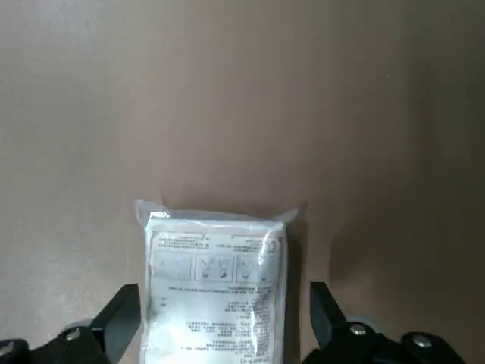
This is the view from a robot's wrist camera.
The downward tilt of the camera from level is 87°.
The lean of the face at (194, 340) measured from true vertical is 83°.
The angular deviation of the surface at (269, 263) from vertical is 68°.
